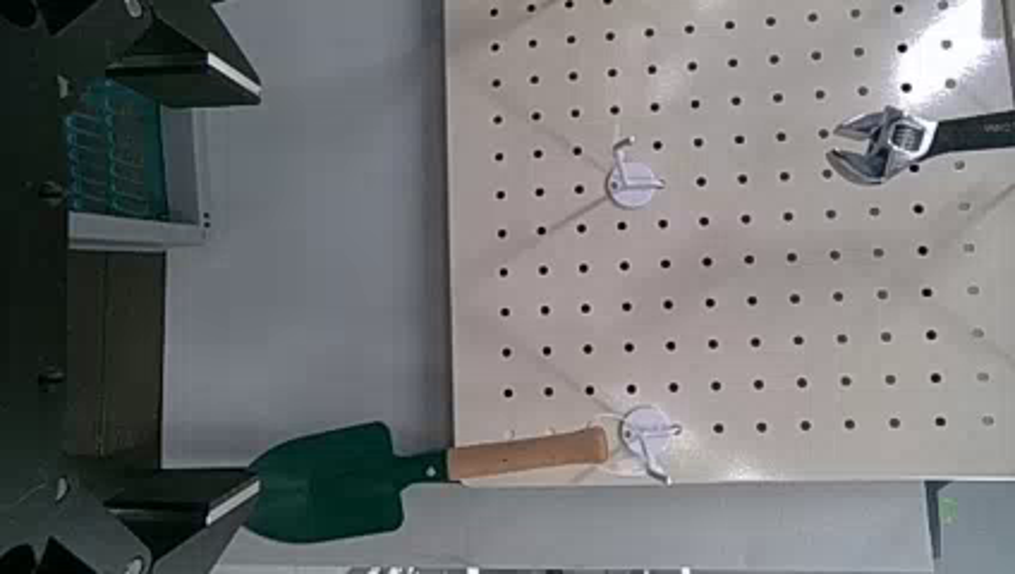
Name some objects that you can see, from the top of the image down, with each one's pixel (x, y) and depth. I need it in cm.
white hook: [628, 182], 37.2 cm
beige pegboard: [647, 206], 37.1 cm
white hook: [647, 431], 35.7 cm

